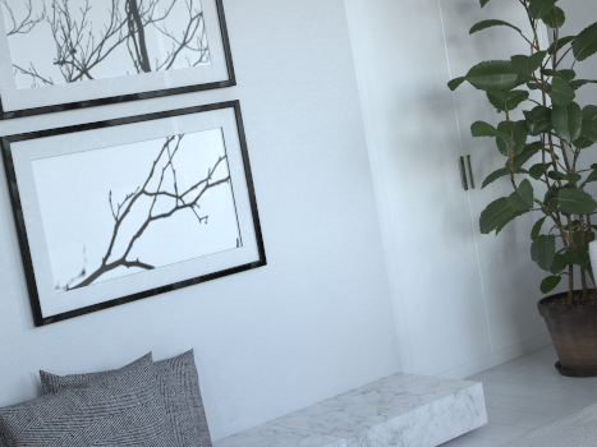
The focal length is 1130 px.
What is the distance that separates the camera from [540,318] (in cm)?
453

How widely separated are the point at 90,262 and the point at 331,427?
870mm

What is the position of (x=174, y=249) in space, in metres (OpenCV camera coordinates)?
(-0.37, 0.08, 3.33)

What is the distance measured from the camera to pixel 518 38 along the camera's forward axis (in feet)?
14.7

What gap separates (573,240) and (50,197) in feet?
6.83

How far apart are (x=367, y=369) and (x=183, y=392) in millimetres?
853

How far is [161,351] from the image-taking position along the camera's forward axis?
3.32 metres

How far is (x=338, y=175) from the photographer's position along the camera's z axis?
12.3 ft

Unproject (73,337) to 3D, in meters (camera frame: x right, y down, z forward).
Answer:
(-0.63, 0.32, 3.14)

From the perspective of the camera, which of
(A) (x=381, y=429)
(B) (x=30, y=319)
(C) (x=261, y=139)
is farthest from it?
(C) (x=261, y=139)

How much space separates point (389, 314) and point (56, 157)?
4.40 feet

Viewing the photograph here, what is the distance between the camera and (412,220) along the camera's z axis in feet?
13.5

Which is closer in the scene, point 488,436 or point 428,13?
point 488,436

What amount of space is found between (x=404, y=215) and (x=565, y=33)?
3.61ft

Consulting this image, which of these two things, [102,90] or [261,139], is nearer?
[102,90]

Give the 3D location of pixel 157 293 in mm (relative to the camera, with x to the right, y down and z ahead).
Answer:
(-409, 203, 3291)

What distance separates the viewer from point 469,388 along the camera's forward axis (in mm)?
3563

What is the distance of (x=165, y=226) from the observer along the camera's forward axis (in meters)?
3.32

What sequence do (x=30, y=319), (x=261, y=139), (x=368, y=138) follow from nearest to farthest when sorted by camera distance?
(x=30, y=319), (x=261, y=139), (x=368, y=138)

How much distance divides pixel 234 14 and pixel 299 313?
968mm

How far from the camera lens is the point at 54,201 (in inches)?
122

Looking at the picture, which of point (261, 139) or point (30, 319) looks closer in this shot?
point (30, 319)

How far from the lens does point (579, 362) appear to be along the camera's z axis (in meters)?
4.02
